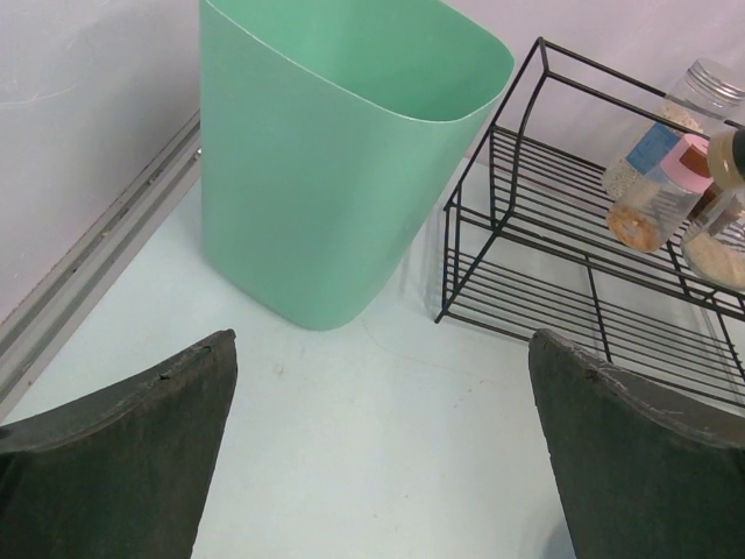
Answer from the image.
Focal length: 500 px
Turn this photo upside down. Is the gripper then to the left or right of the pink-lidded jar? Right.
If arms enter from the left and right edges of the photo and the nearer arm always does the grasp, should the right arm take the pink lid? Yes.
